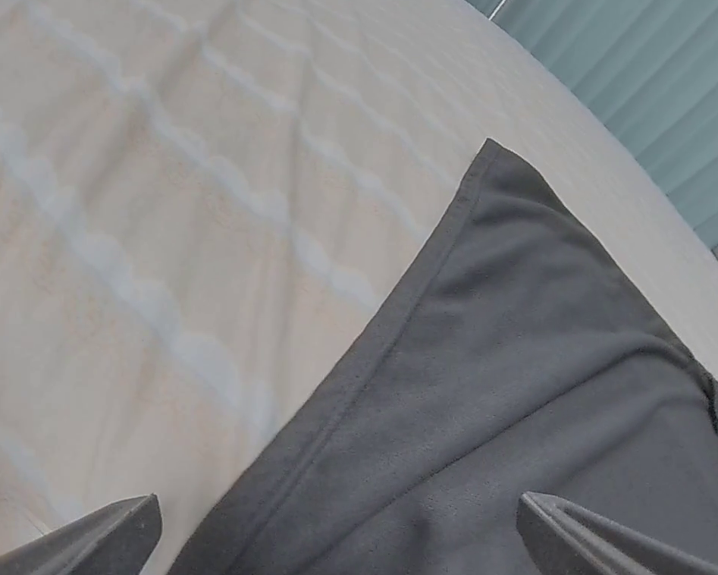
Depth of the spot at 537,25 from the viewer?
Answer: 126 centimeters
Which of the spot at 73,499 and the spot at 562,155 is the camera farther from?
Answer: The spot at 562,155
Checking: how far is the spot at 406,406 from my camera right now?
Answer: 16 centimeters
what's the gap in depth from the spot at 170,532 to the spot at 82,33
Answer: 8 centimeters
